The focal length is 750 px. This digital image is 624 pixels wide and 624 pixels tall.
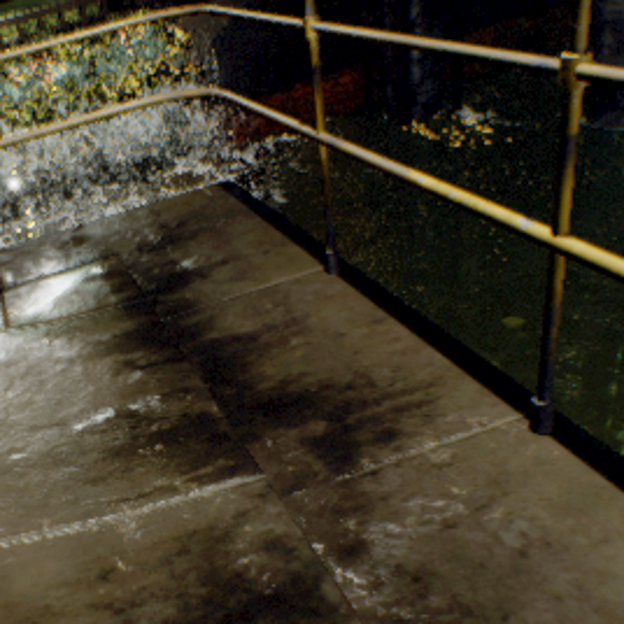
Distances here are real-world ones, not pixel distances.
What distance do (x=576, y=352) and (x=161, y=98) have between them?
6.52 meters

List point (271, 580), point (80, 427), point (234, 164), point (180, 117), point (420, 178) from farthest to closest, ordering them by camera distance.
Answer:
point (234, 164) > point (180, 117) > point (420, 178) > point (80, 427) > point (271, 580)

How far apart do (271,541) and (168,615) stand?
1.03 ft

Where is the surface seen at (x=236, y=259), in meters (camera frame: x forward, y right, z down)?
(3.45, -0.37, -0.22)

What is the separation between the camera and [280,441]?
2.23m

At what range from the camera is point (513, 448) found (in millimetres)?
2120

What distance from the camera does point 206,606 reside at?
1.53 meters

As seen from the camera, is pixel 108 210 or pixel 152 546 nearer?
pixel 152 546

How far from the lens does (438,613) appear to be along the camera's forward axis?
1.64 metres

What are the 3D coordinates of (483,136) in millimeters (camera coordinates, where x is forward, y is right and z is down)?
(10915, 2087, -2211)

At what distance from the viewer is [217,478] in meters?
1.93

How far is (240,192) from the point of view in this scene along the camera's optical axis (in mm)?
4244

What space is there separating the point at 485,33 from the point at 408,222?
2.60m

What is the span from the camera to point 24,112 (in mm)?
8900

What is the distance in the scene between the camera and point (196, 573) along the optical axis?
1.62 meters

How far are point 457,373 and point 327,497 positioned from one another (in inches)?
26.7

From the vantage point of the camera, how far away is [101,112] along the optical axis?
12.8 ft

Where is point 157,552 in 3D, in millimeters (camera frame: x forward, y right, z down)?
(1677, -370, 573)

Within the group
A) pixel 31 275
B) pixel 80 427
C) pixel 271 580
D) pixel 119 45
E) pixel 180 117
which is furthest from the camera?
pixel 119 45

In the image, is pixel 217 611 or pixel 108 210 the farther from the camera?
pixel 108 210

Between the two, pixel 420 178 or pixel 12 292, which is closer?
pixel 420 178

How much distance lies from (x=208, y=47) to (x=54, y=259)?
5616mm

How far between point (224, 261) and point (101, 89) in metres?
6.69
